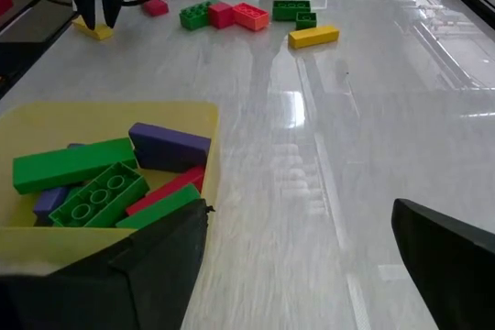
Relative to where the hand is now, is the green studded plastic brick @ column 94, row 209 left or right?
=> left
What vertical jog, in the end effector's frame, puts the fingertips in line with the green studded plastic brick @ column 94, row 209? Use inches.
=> down: 2.4 in
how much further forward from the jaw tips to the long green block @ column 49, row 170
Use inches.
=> 5.3 in
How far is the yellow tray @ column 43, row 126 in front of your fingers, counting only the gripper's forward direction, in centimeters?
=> 17.9 cm
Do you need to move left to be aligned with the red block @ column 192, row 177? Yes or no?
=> yes
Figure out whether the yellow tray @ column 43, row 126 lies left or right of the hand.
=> left
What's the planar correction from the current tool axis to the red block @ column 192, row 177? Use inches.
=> left: 3.0 in; down: 1.8 in
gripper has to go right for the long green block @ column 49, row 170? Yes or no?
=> no
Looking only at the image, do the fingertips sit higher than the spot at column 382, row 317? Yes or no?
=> yes
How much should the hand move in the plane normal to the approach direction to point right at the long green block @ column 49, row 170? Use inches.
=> left: 7.6 in; down: 1.4 in
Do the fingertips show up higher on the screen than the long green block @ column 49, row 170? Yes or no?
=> no
